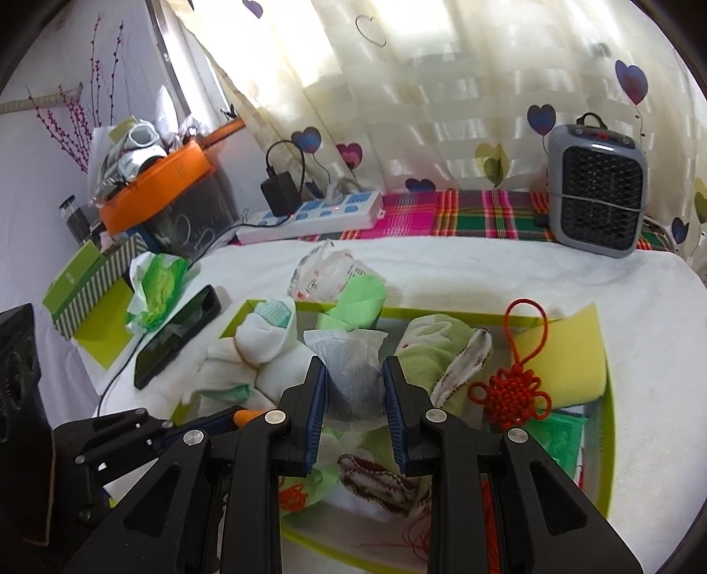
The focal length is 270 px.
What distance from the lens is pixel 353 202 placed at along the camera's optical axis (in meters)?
0.380

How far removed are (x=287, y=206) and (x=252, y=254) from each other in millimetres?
97

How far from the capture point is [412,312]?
17.1 cm

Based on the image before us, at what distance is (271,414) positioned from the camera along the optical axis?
0.078 metres

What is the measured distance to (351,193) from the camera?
423mm

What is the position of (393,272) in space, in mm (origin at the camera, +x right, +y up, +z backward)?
(40, 23, -263)

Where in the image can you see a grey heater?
(595, 194)

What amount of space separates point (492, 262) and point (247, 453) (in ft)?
0.834

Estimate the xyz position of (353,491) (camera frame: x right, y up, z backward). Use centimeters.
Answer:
(0.1, -9.9, -11.3)

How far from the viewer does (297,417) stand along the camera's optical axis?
78 millimetres

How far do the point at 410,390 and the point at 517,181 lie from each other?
0.370m

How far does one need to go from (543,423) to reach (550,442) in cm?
1.2

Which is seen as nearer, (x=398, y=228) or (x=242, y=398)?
(x=242, y=398)

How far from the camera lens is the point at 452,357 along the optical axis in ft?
0.434

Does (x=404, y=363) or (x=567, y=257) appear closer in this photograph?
(x=404, y=363)

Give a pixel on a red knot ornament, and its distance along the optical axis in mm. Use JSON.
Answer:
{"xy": [507, 392], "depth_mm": 111}

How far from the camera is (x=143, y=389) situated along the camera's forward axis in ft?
0.801

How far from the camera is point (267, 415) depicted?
78 mm

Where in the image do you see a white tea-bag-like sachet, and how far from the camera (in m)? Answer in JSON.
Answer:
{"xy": [350, 375], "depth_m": 0.108}

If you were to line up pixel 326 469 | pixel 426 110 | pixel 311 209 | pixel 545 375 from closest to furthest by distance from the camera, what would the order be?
pixel 545 375 < pixel 326 469 < pixel 426 110 < pixel 311 209
